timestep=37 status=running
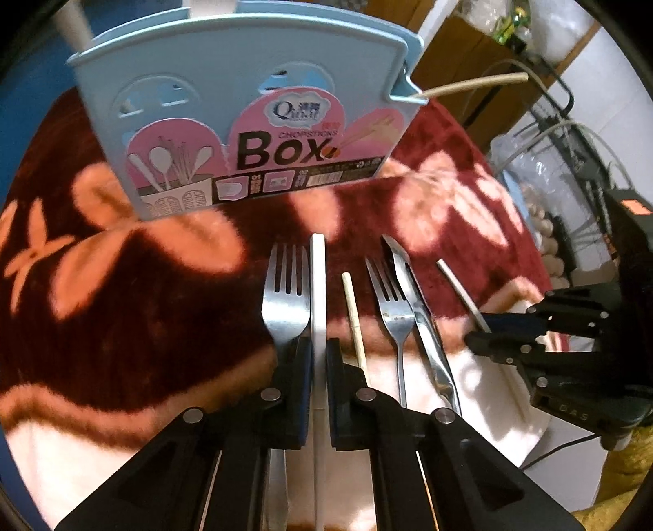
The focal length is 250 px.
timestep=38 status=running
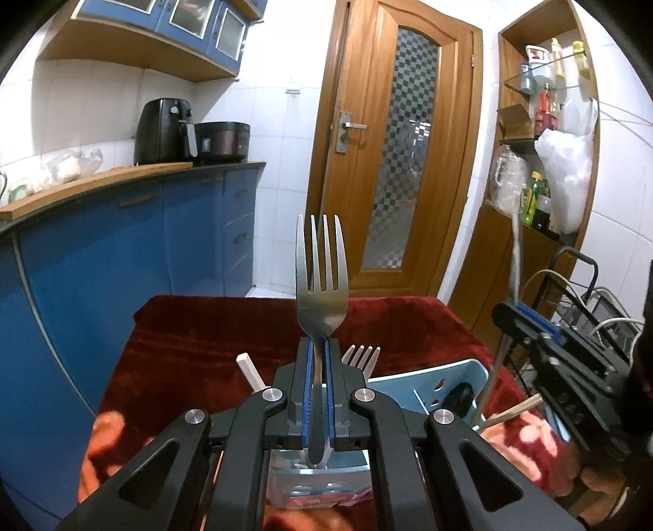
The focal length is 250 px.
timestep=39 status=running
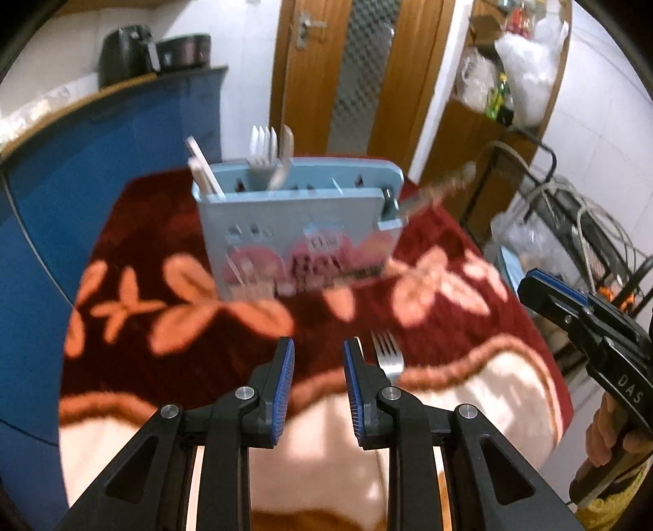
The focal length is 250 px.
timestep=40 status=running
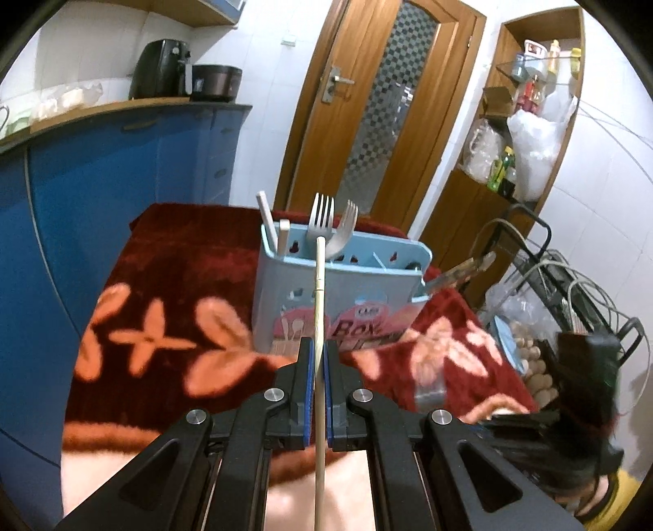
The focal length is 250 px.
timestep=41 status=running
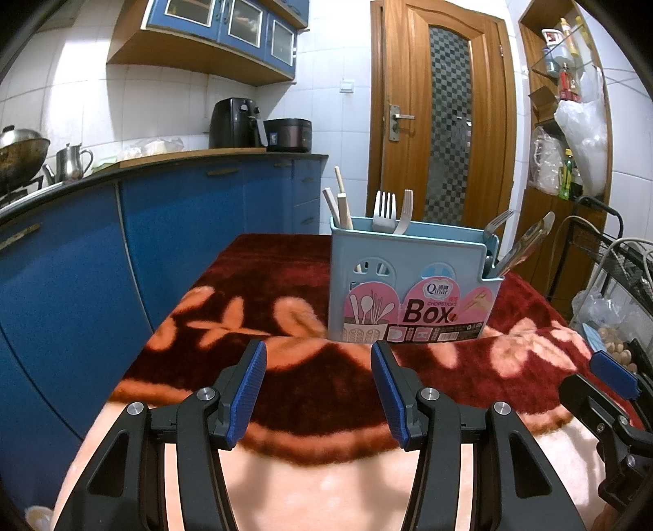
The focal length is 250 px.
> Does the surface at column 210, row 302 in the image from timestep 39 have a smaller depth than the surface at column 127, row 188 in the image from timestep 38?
Yes
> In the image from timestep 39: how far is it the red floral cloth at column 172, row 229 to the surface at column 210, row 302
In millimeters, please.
138 millimeters
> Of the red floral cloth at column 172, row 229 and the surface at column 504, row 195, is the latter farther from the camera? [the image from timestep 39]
Yes
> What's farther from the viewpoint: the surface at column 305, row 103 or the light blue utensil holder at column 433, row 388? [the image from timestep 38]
The surface at column 305, row 103
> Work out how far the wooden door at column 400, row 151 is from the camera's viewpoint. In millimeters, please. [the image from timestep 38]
1011 millimeters
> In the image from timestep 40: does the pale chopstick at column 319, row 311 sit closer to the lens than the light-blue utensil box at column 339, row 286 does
Yes
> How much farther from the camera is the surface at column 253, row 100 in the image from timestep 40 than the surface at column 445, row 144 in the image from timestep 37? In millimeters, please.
874 millimeters
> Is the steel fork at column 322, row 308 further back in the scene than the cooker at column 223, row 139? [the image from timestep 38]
No
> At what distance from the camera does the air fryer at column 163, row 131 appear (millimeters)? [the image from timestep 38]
687 millimeters
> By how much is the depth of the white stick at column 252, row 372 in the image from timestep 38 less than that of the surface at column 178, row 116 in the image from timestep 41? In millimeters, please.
764 millimeters
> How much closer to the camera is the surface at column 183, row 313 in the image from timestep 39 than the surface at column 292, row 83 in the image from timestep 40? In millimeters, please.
846 millimeters
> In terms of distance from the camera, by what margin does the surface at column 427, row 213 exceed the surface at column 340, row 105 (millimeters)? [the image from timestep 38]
361 millimeters
